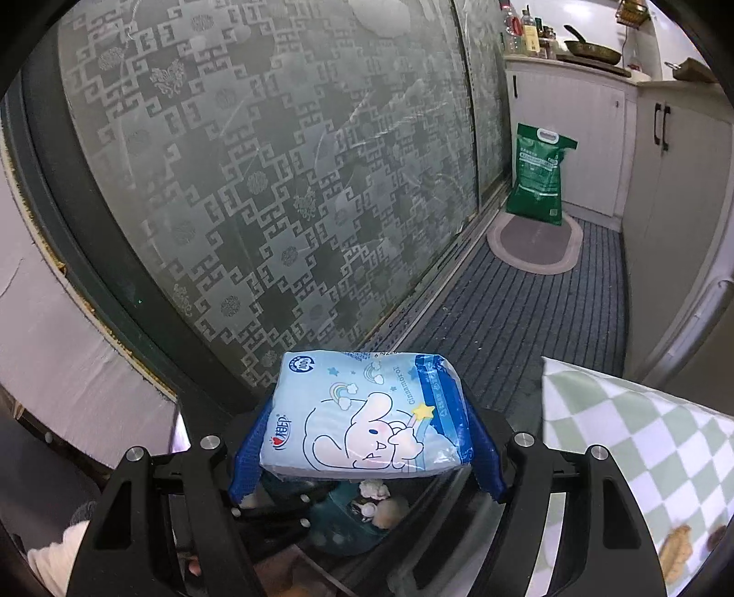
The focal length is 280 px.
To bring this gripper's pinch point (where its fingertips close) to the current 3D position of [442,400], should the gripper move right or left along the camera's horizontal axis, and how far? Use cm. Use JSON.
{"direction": "right", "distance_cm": 2.7}

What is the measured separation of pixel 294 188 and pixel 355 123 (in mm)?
158

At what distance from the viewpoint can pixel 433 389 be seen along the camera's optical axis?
0.338 ft

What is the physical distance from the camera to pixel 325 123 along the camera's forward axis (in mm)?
338

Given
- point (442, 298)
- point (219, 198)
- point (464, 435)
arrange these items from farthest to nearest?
point (442, 298) > point (219, 198) > point (464, 435)

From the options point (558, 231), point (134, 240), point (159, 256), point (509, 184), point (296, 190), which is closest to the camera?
point (134, 240)

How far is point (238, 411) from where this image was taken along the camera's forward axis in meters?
0.38

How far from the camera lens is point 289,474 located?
0.254ft

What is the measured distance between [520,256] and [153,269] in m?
1.03

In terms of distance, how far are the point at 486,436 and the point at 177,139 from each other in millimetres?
345

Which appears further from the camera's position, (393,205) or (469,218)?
(469,218)

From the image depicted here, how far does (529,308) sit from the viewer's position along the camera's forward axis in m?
0.73

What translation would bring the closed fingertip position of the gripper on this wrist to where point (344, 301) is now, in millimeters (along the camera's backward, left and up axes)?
(-390, 41, 51)

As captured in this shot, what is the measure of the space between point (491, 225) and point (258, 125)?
98.7 centimetres

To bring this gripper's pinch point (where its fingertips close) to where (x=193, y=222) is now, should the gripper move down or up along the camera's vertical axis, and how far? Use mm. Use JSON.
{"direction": "up", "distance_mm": 133}

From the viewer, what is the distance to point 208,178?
0.832 ft

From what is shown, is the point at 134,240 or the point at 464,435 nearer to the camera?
the point at 464,435

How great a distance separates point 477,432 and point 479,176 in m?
0.95

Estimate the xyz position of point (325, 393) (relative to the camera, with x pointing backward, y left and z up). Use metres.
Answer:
(-0.099, 0.015, -0.031)

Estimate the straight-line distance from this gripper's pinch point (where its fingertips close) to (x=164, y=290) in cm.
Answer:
26.8

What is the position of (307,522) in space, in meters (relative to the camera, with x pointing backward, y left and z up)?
(-0.172, 0.046, -0.168)

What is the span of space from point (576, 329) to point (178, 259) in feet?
2.96

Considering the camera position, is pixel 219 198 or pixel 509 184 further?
pixel 509 184

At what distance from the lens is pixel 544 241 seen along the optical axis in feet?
3.02

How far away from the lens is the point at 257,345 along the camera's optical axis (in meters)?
0.39

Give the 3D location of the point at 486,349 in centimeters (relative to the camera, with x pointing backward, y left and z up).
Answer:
(-68.3, -31.3, -10.4)

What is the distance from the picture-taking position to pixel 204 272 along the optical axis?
0.961ft
